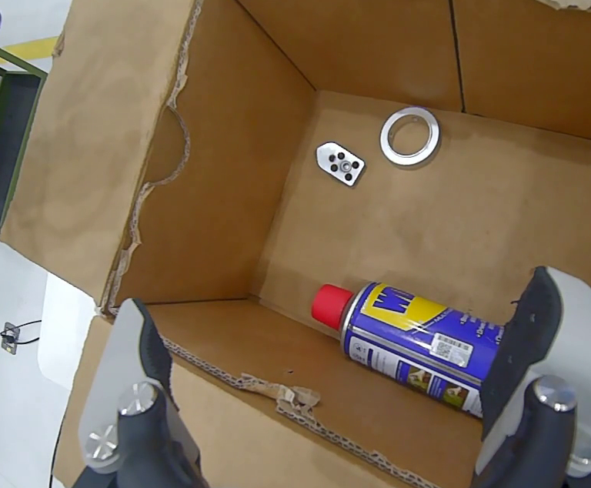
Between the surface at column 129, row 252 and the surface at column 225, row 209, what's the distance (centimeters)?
8.6cm

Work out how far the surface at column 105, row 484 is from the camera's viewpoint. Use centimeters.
7.7cm

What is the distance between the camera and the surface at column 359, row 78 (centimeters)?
30.8cm

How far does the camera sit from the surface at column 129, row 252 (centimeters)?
25.5cm

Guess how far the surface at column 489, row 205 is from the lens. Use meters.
0.277m

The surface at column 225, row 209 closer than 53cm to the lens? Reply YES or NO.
YES

